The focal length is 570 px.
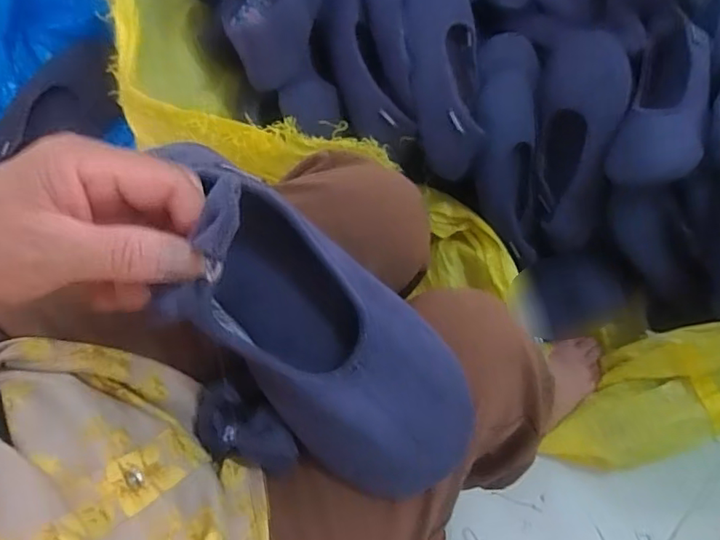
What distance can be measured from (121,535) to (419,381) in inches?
6.75

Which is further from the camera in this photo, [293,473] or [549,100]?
[549,100]

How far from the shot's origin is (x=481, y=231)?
2.415 feet

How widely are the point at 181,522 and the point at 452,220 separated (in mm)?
545

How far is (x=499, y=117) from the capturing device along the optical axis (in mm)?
680

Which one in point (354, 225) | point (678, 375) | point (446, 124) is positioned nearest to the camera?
point (354, 225)

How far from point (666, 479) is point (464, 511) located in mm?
279

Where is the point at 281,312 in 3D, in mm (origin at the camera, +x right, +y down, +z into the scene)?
(-50, 27, 359)

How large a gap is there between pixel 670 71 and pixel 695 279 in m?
0.268

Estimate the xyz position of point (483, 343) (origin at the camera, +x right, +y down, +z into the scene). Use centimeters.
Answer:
(8.4, 5.1, 39.0)

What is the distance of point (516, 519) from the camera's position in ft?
2.554

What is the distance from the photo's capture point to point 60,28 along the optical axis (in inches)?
29.92

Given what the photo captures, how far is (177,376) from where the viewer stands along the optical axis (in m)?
0.363

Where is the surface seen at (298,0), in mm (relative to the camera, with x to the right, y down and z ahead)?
(-71, -310, 654)

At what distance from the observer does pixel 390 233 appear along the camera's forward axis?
388 millimetres

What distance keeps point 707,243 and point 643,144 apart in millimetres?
145

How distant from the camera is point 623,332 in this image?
80.6 cm

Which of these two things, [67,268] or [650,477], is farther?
[650,477]

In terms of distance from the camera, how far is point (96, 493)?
28.0 centimetres

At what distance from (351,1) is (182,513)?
0.609 metres

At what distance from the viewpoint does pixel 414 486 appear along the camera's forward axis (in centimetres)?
32.2

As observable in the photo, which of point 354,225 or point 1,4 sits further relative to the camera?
point 1,4

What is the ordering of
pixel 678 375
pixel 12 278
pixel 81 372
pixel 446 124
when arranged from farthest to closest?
pixel 678 375
pixel 446 124
pixel 81 372
pixel 12 278
